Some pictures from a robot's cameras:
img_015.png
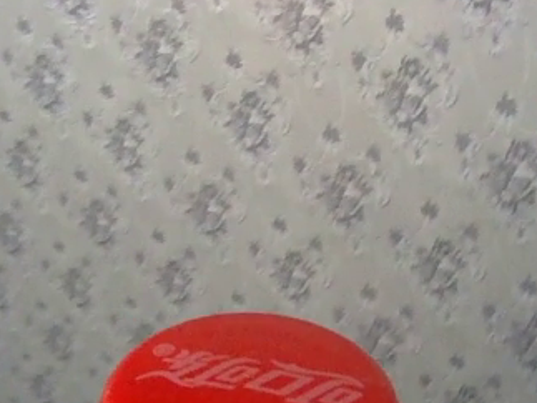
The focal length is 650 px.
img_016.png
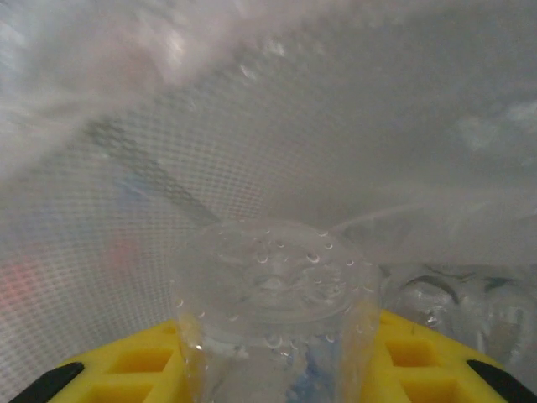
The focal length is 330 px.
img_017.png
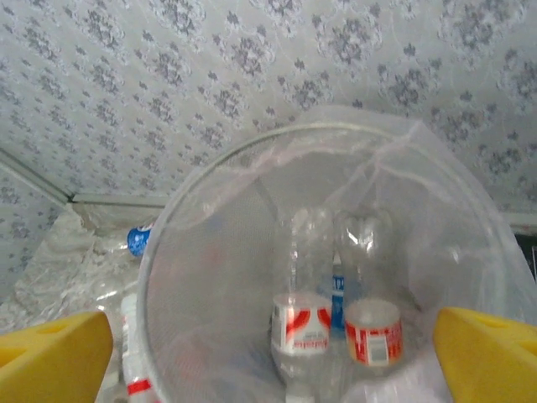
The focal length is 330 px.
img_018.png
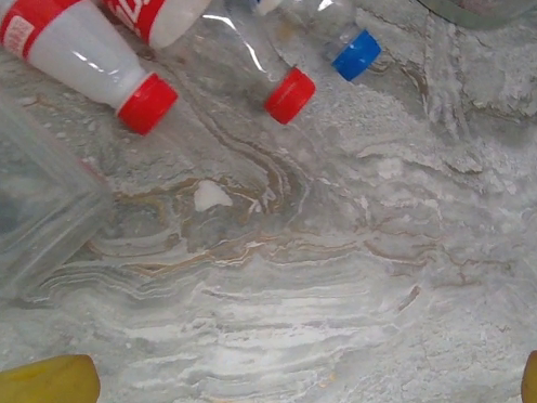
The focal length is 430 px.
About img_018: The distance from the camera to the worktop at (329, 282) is 26 cm.
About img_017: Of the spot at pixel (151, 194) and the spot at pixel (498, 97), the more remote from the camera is the spot at pixel (151, 194).
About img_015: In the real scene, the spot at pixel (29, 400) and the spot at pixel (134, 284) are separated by 26 cm, point to point.
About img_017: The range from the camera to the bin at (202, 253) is 32 cm.
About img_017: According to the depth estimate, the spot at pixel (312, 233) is 37 cm from the camera.
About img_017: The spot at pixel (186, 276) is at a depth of 30 cm.
